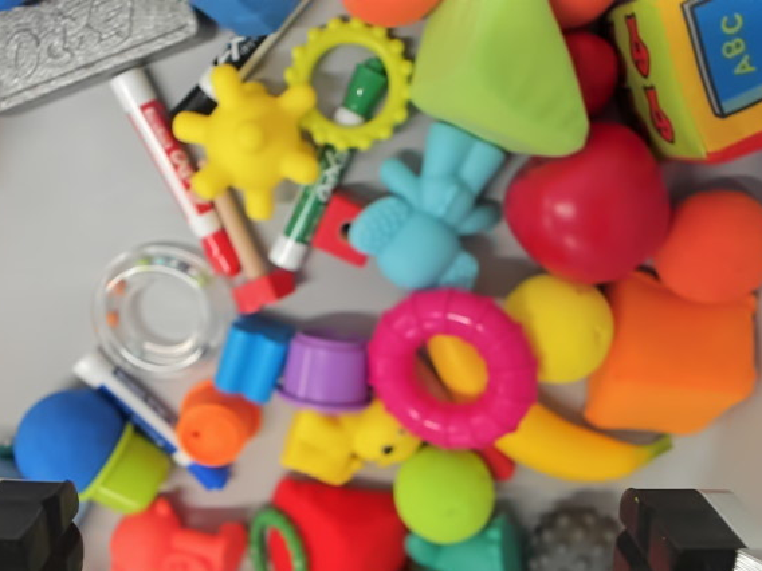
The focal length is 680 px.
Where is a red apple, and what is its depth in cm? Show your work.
Location: (586, 201)
Edges: (559, 158), (631, 270)
Size in the image = sqrt((631 - 559)**2 + (270 - 158)**2) = 133 px
True size ~ 6.7 cm
Depth = focal length * true size / size in the image = 680 * 6.7 / 133 = 34.3 cm
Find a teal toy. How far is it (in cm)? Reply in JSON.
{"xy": [483, 562], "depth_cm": 41.8}
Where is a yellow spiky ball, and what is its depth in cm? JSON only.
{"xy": [247, 138], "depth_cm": 32.3}
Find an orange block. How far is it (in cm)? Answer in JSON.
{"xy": [668, 354], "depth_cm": 37.6}
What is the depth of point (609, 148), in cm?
32.6
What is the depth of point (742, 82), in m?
0.296
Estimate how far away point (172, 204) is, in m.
0.399
